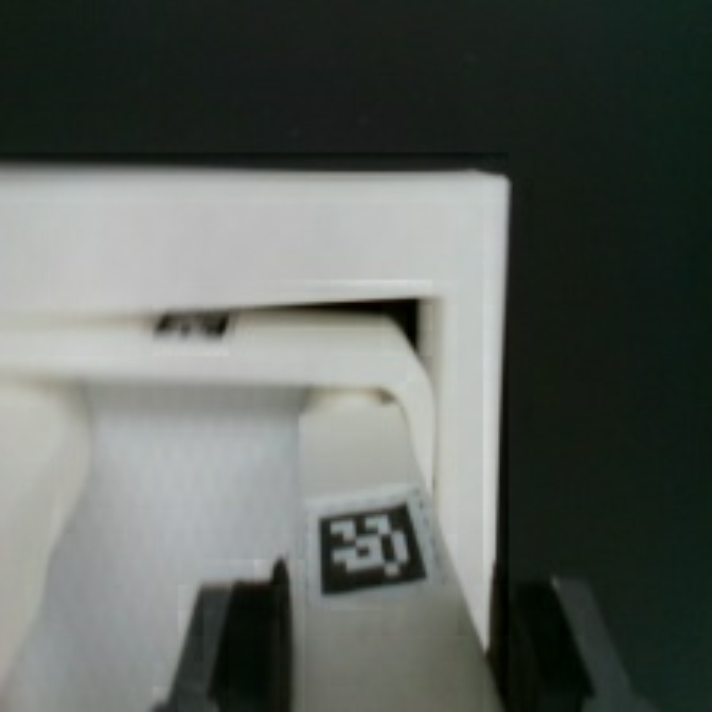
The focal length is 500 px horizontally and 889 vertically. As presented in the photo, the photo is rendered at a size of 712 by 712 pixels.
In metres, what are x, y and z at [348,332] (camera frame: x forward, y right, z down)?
(0.162, -0.004, -0.003)

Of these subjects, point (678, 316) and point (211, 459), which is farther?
point (678, 316)

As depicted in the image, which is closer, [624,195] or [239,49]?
[239,49]

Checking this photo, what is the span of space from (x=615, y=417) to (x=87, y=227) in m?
0.193

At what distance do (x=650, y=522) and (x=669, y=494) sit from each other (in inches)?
0.41

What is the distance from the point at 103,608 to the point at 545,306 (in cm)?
16.1

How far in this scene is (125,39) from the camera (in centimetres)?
15.7

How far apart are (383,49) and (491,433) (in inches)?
3.17

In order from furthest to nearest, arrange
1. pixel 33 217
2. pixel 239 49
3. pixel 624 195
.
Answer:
1. pixel 624 195
2. pixel 239 49
3. pixel 33 217

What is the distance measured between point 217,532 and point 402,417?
59 mm

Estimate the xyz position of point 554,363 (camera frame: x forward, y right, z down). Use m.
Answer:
(0.196, 0.075, 0.003)

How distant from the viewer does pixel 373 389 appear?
0.162 meters

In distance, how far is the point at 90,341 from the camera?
153 mm

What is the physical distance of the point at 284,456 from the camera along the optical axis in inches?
5.75

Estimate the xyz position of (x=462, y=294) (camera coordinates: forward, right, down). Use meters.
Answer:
(0.157, 0.032, -0.010)

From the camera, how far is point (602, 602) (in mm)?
218

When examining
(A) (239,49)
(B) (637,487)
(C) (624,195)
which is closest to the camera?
(A) (239,49)

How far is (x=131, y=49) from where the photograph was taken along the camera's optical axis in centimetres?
15.8

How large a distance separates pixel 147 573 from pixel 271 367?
0.050 metres

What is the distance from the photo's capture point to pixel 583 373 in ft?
0.651

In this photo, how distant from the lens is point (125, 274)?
144mm

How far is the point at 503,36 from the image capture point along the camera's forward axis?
0.567 feet

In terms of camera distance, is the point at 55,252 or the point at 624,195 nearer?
the point at 55,252
